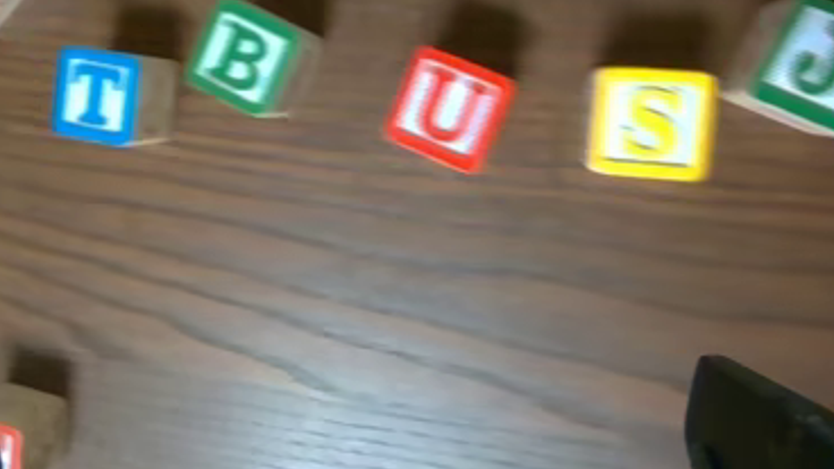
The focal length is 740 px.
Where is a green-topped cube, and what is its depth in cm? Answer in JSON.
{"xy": [826, 53], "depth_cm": 19.0}
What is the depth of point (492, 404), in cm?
25.3
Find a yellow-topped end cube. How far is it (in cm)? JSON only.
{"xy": [653, 105], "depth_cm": 20.2}
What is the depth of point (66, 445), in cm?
30.1
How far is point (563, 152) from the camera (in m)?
0.239
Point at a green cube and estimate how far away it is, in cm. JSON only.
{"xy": [257, 55], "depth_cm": 23.1}
